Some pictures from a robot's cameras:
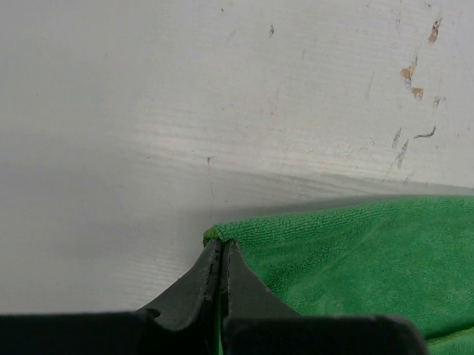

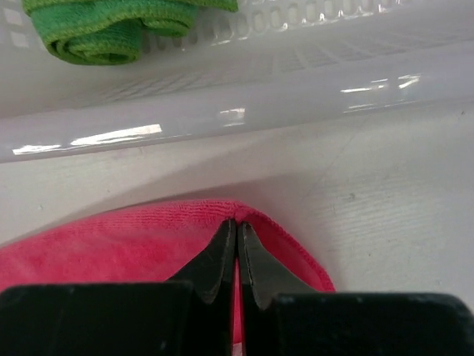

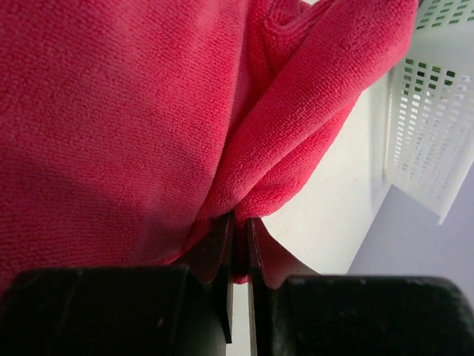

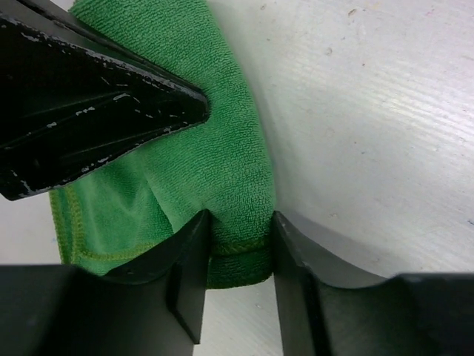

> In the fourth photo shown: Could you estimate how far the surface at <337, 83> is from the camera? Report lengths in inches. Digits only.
5.5
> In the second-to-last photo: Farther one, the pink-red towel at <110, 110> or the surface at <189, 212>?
surface at <189, 212>
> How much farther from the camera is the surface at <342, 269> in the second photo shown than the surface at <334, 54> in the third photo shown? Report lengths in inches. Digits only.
3.9
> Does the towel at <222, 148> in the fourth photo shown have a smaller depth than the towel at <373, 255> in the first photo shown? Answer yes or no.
Yes
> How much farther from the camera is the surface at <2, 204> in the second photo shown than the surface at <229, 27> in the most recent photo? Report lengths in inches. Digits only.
3.0
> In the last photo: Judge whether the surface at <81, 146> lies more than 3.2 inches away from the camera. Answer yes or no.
Yes
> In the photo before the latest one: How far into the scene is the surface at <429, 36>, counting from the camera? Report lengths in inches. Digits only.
10.8
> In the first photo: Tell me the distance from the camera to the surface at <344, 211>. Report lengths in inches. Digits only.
7.5
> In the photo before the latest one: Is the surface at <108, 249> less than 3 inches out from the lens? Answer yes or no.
No
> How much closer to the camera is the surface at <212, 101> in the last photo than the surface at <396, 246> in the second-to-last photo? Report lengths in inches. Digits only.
18.0
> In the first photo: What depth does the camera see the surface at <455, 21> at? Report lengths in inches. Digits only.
8.4
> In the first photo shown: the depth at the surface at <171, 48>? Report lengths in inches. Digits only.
8.0
